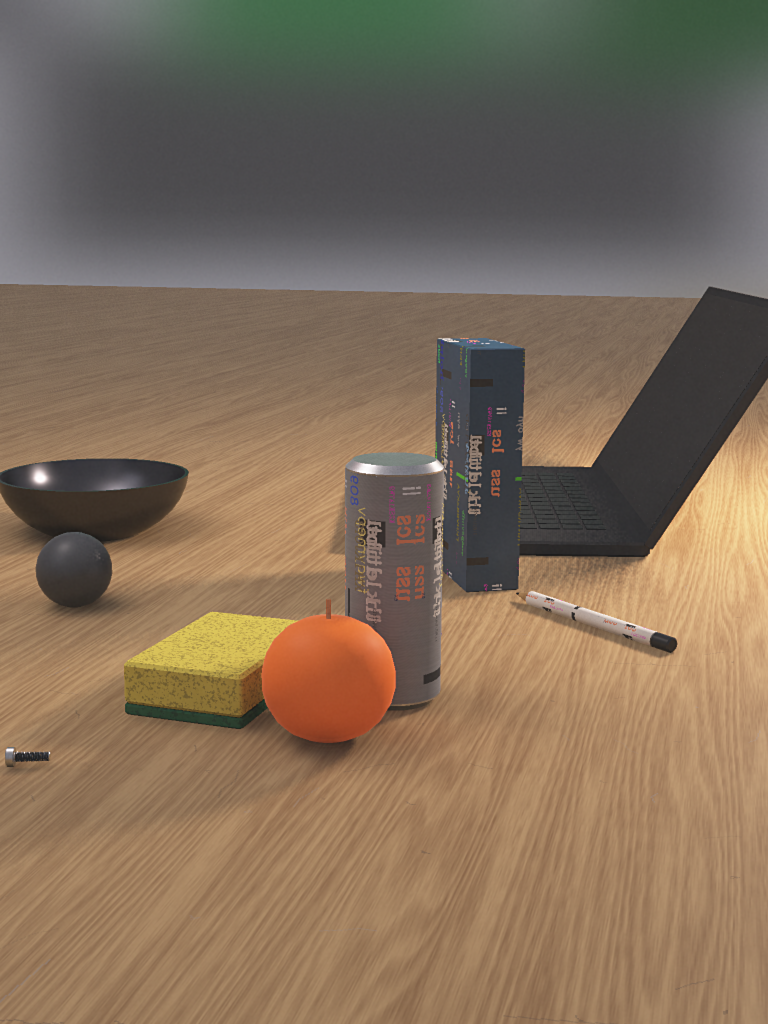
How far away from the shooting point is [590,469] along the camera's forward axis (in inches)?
56.28

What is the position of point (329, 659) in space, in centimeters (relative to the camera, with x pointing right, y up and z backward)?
(-2.6, -7.2, -67.4)

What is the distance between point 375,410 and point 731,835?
140.0 cm

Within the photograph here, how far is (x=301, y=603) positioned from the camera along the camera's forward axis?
3.151ft

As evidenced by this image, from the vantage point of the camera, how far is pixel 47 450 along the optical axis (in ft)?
5.230

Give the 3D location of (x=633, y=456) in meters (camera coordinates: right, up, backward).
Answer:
(0.233, 0.052, -1.296)

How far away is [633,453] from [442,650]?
1.664 feet

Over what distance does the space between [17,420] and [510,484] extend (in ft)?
3.378

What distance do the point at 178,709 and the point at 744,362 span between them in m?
0.603

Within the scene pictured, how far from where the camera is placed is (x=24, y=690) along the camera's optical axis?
77.7 centimetres

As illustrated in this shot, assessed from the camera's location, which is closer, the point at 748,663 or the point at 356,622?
the point at 356,622

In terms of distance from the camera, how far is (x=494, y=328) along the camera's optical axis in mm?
3542

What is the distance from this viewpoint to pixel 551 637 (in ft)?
2.907

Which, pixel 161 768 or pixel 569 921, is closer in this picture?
pixel 569 921

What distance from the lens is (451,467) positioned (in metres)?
1.016

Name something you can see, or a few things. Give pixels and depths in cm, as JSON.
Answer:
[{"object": "bowl", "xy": [93, 507], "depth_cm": 109.3}, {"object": "ball", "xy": [74, 569], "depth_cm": 91.9}]

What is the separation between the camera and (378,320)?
3.801m

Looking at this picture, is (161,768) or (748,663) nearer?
(161,768)
